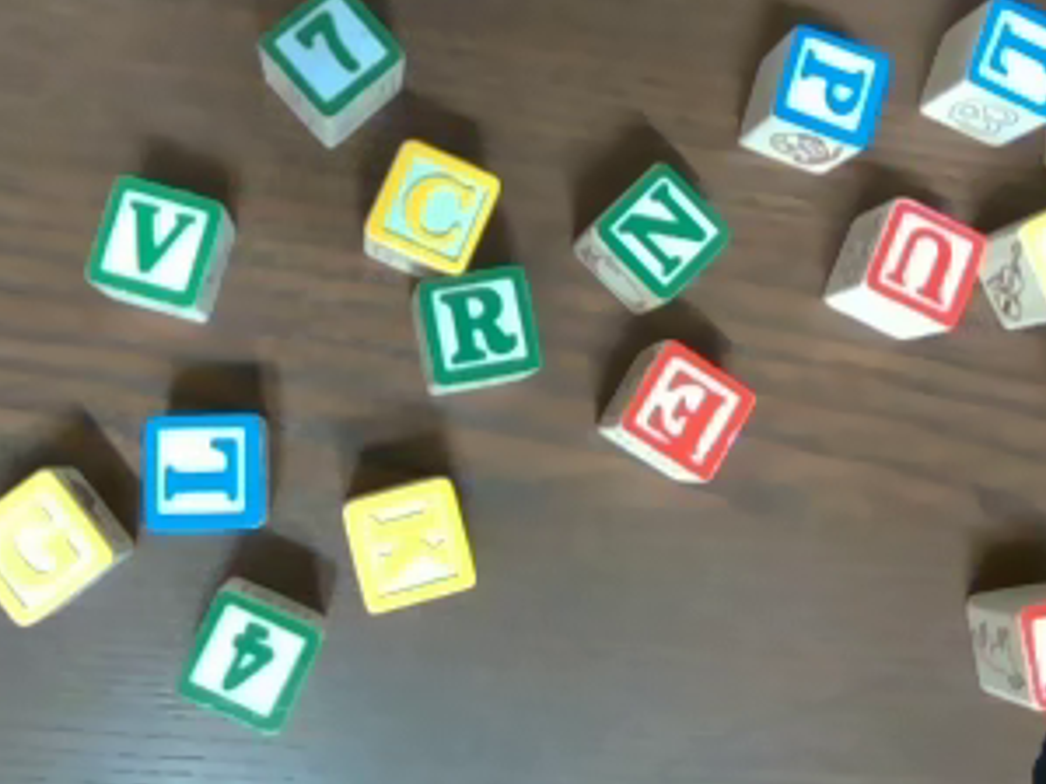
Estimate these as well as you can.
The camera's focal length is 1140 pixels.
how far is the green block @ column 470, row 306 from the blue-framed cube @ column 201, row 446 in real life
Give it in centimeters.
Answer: Approximately 8 cm
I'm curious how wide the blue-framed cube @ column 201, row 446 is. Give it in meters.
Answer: Approximately 0.03 m
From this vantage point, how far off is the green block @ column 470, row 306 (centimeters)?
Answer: Approximately 31 cm
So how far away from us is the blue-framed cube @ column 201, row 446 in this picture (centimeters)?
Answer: Approximately 30 cm
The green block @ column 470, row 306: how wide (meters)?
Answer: Approximately 0.03 m
